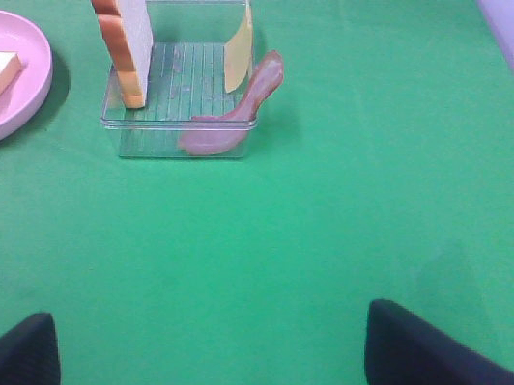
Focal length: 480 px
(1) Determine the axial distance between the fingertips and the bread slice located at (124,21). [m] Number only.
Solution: 0.331
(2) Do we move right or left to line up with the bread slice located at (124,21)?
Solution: left
